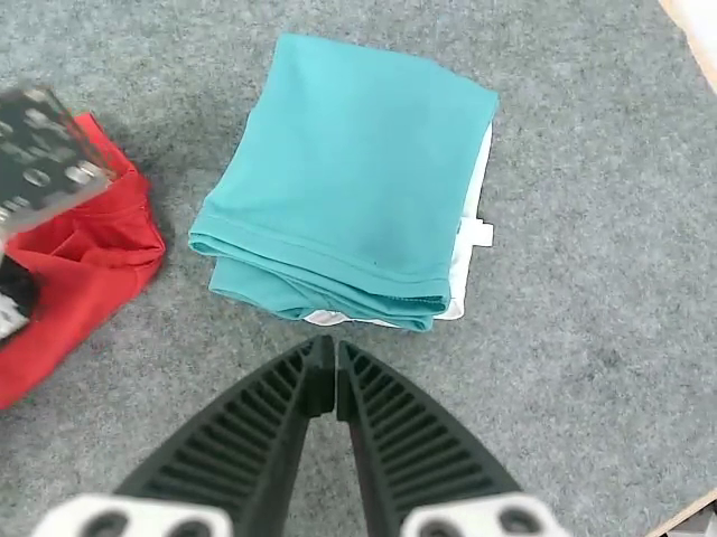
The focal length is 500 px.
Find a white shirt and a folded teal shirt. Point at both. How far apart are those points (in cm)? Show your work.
White shirt: pixel (481, 234), depth ≈ 30.8 cm
Folded teal shirt: pixel (348, 180), depth ≈ 29.3 cm
Offset in the image plane ≈ 8.6 cm
Depth offset = 30.8 - 29.3 = 1.5 cm
Straight-line distance = √(offset in the image plane² + depth offset²) = √(8.6² + 1.5²) = 8.7 cm
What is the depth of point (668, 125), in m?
0.387
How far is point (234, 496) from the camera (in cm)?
8.0
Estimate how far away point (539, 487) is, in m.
0.308
